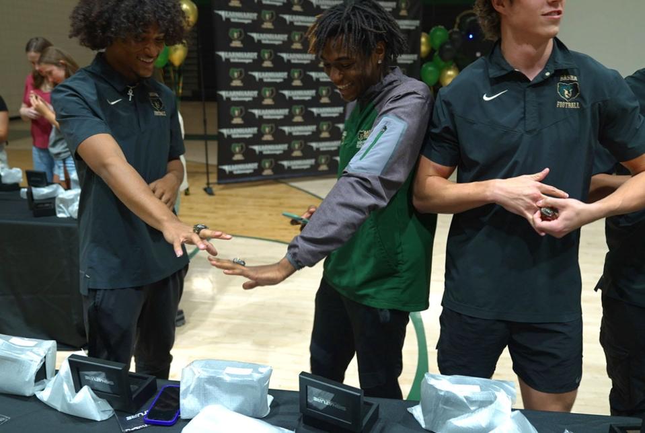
Is the distance from the camera to the white cloth pouch located at <225, 387> greater than the distance to the black polo shirt located at <142, 148>? no
Can you estimate how far the white cloth pouch located at <225, 387> is from the green and gray windbreaker located at <375, 203>? Round it. 0.6 m
Camera-to-green and gray windbreaker range? Round it. 2.1 m
Tell me the distance between the camera and pixel <87, 129>. Round it. 2.3 m
